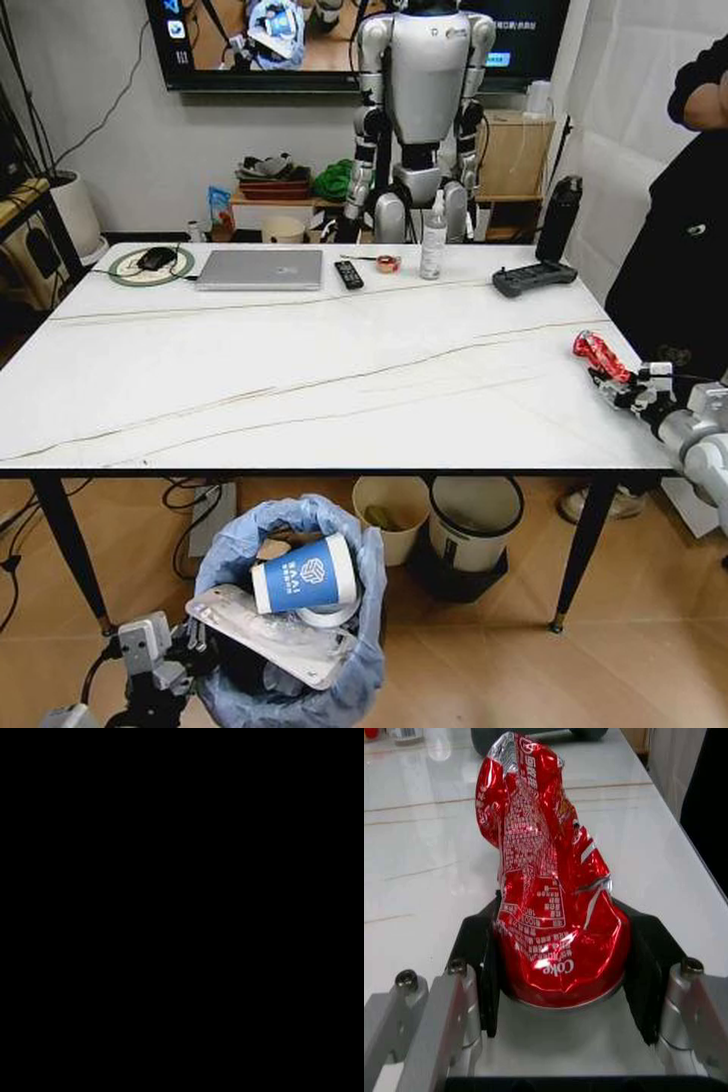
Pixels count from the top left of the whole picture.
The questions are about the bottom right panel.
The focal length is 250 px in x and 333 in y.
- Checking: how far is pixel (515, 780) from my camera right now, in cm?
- 12.7 centimeters
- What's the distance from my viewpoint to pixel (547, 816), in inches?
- 4.8 inches
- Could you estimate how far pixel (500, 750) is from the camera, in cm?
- 13.6 centimeters
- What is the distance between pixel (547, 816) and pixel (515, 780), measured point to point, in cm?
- 2.3 centimeters
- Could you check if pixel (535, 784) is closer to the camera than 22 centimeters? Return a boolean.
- true
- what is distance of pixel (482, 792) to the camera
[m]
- 0.138 meters
